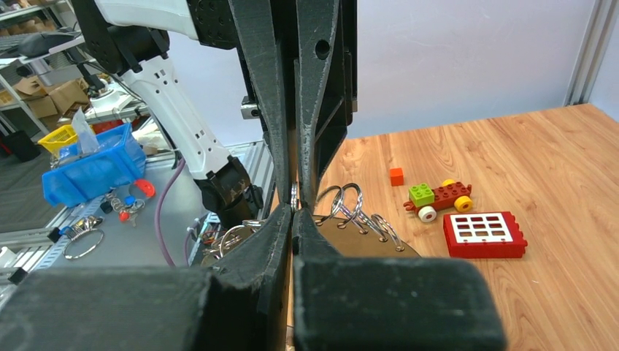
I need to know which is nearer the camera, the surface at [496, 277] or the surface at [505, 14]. It looks like the surface at [496, 277] is nearer.
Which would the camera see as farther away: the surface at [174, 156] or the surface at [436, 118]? That would be the surface at [174, 156].
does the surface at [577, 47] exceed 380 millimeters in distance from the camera yes
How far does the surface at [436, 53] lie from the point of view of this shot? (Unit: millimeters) 700 millimeters.
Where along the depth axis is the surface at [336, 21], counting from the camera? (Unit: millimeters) It's roughly 153 millimeters from the lens.
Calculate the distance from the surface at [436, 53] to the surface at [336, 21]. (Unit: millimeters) Somewhere around 644 millimeters.
